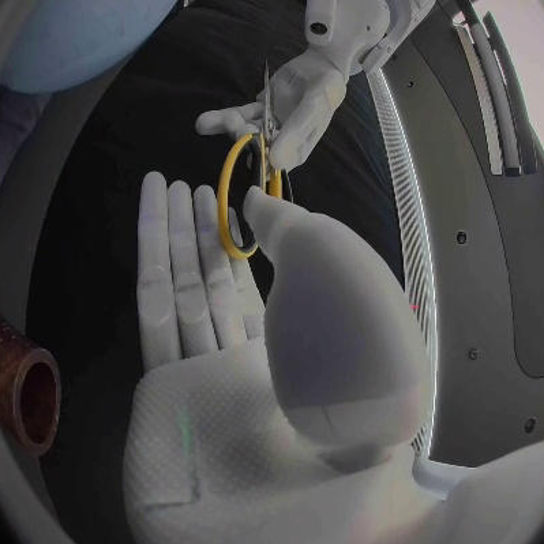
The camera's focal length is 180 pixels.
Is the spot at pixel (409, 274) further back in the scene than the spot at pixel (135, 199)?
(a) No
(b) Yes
(b) Yes
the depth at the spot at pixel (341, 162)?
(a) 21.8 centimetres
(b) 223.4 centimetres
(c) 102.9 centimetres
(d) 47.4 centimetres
(c) 102.9 centimetres
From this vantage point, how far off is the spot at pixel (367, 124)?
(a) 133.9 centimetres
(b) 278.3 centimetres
(a) 133.9 centimetres
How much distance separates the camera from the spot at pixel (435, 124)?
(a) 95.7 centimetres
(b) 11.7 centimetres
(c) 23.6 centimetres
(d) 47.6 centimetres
(a) 95.7 centimetres
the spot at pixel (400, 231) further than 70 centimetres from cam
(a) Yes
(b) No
(a) Yes
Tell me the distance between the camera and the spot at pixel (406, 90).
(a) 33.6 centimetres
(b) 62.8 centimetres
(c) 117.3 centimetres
(c) 117.3 centimetres
